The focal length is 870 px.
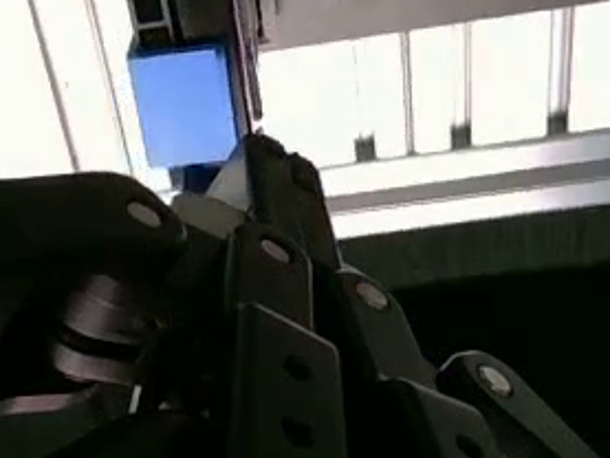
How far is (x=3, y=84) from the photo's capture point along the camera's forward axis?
34.4 centimetres

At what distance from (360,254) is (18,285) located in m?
1.26

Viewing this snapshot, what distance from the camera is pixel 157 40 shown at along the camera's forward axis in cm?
18.1

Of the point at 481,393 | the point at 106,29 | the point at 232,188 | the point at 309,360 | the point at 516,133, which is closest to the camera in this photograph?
the point at 309,360

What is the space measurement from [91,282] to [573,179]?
1.034 ft

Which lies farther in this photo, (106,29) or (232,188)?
(106,29)

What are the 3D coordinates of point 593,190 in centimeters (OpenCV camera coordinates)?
(12.3, -1.6, 39.0)

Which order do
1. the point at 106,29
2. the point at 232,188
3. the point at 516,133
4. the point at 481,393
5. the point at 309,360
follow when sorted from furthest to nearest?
the point at 516,133
the point at 106,29
the point at 232,188
the point at 481,393
the point at 309,360

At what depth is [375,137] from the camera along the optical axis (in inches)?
14.57

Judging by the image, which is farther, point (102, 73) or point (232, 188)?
point (102, 73)

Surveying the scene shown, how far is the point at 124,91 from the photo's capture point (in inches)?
13.76

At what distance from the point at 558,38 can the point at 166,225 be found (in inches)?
10.89

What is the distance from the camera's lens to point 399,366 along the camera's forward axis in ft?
0.38

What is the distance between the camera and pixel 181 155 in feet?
0.63

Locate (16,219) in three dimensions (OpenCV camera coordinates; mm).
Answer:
(-34, -1, 98)

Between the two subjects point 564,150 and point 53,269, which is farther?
point 564,150

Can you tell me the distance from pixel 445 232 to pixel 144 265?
1.25 m

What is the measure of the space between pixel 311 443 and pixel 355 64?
0.28m

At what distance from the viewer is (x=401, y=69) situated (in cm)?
35.6

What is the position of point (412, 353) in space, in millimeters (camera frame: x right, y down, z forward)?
(15, 17, 122)

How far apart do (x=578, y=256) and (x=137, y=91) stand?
1.28m

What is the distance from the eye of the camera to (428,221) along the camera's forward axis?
0.39m

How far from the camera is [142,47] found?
18.2 centimetres
